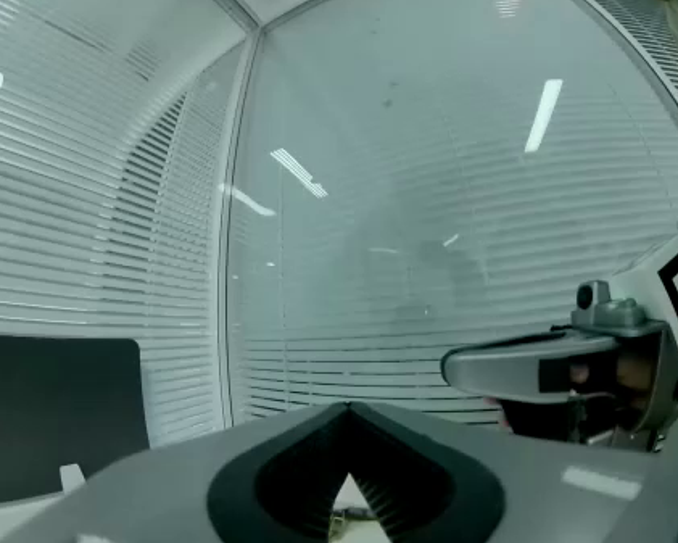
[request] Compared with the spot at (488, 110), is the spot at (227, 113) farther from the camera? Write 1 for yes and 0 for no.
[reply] 1
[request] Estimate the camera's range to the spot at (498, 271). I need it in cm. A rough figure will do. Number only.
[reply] 38
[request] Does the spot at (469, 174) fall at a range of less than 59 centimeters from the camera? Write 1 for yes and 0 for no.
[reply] 1
